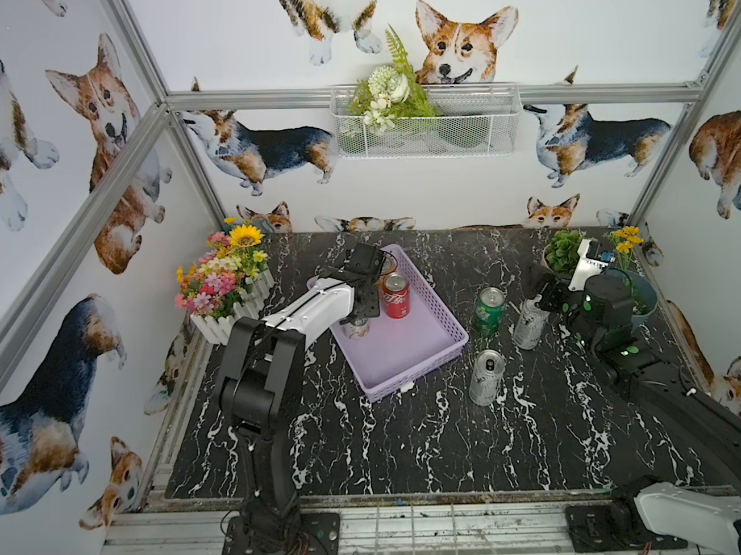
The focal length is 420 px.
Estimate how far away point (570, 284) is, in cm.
72.3
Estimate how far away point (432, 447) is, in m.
0.854
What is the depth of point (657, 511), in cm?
61.4
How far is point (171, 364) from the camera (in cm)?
97.8
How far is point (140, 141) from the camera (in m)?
0.834
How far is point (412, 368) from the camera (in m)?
0.880
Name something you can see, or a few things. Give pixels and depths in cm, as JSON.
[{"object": "green soda can", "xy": [488, 312], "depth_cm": 95.6}, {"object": "red cola can", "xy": [396, 285], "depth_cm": 97.5}, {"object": "green artificial succulent plant", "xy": [563, 252], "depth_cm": 99.8}, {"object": "aluminium frame rail", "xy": [153, 541], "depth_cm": 76.1}, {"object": "yellow artificial flower stem", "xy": [624, 238], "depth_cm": 96.3}, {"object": "colourful artificial flower bouquet", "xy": [212, 286], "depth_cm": 89.3}]
